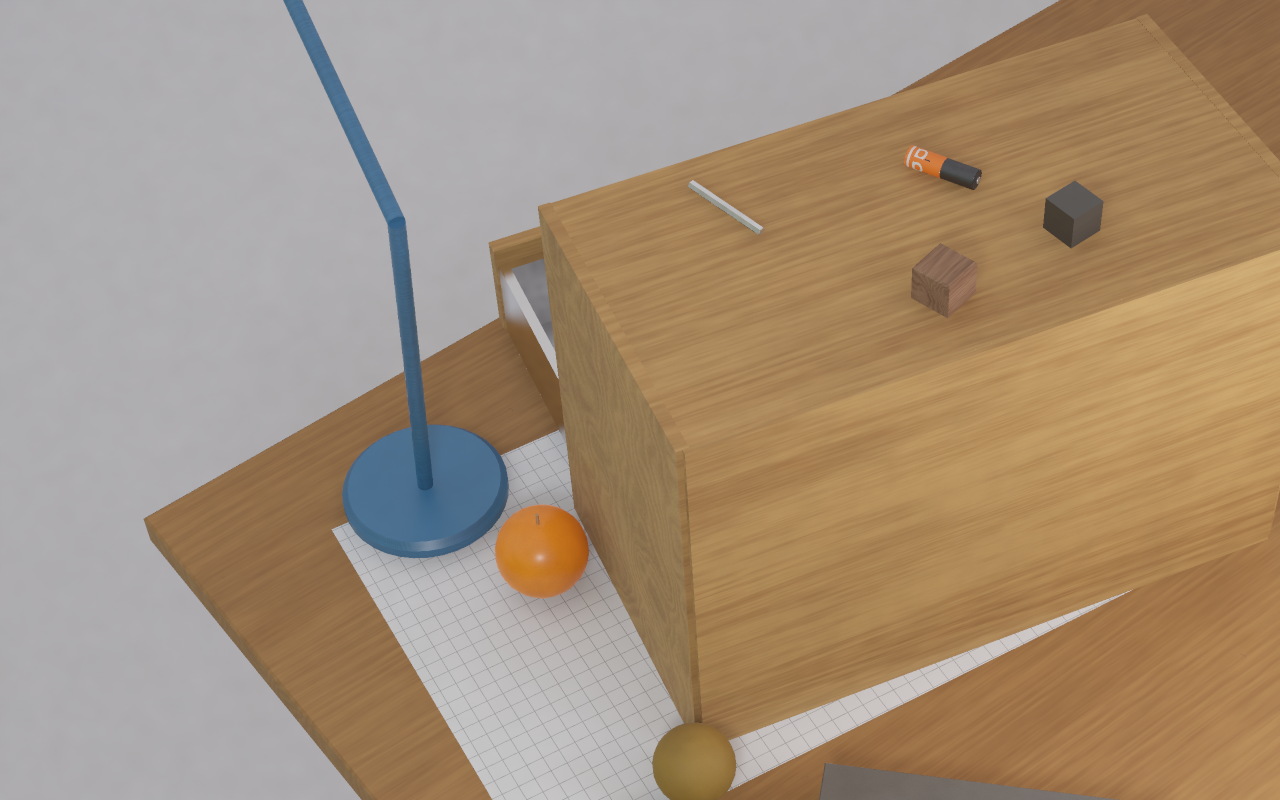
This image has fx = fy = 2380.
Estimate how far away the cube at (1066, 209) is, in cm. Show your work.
True size ≈ 3.9 cm
Endpoints: (1049, 196), (1096, 231)
Size in the image = √((1096 - 1049)² + (231 - 196)²) = 59 px
Distance from the camera = focal length · true size / size in the image = 2380 · 3.9 / 59 = 157.3 cm
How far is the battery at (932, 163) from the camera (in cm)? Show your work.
True size ≈ 5.1 cm
Endpoints: (906, 154), (979, 180)
Size in the image = √((979 - 906)² + (180 - 154)²) = 77 px
Distance from the camera = focal length · true size / size in the image = 2380 · 5.1 / 77 = 157.6 cm
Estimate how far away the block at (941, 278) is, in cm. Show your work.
True size ≈ 4.1 cm
Endpoints: (916, 265), (971, 295)
Size in the image = √((971 - 916)² + (295 - 265)²) = 63 px
Distance from the camera = focal length · true size / size in the image = 2380 · 4.1 / 63 = 154.9 cm
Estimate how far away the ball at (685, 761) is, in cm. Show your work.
True size ≈ 5.5 cm
Endpoints: (652, 761), (735, 761)
Size in the image = 735 - 652 = 83 px
Distance from the camera = focal length · true size / size in the image = 2380 · 5.5 / 83 = 157.7 cm
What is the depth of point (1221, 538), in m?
1.714
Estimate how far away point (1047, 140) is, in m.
1.584
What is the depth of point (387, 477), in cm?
180.5
